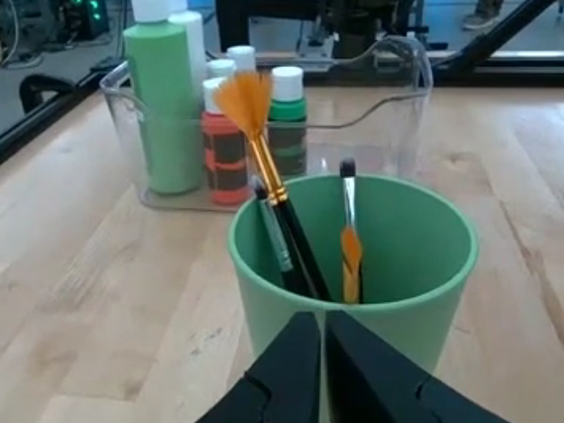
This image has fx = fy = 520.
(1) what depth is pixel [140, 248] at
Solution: about 39.7 centimetres
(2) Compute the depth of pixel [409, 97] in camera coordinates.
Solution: about 37.9 centimetres
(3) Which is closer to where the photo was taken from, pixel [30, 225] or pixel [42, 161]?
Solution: pixel [30, 225]
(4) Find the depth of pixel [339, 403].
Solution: about 8.7 centimetres
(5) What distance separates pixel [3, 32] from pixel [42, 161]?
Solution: about 450.7 centimetres
